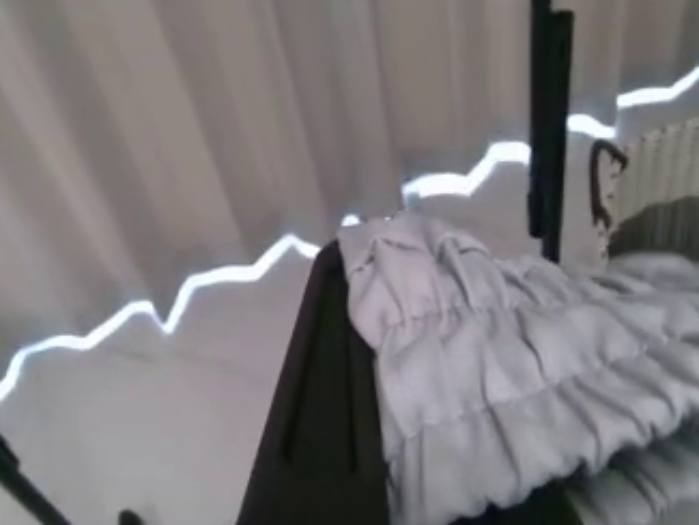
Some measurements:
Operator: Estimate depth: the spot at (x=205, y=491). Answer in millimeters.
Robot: About 1229 mm from the camera.
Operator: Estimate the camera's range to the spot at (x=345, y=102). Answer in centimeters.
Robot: It's about 147.0 cm away.
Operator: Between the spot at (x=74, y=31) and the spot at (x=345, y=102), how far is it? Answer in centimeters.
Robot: 55.4 cm
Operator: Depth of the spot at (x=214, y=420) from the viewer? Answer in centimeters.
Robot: 134.2 cm from the camera.
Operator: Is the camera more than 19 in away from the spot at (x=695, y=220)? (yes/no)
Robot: yes
